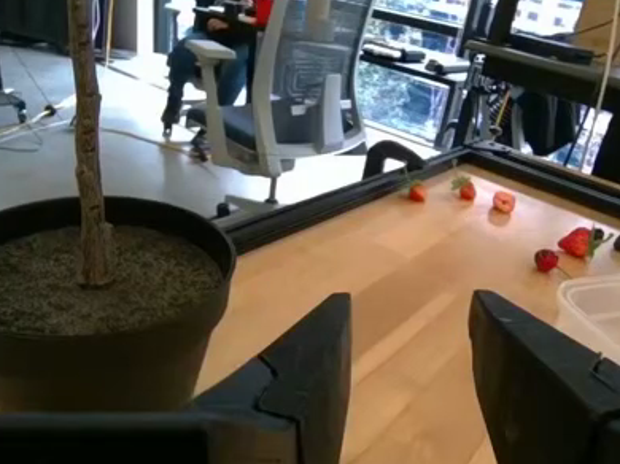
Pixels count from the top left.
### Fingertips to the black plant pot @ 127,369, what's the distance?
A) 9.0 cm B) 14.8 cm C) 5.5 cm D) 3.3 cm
B)

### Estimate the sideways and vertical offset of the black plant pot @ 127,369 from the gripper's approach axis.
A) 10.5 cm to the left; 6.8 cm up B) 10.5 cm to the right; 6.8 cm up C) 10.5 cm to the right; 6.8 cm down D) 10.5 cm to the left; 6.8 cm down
D)

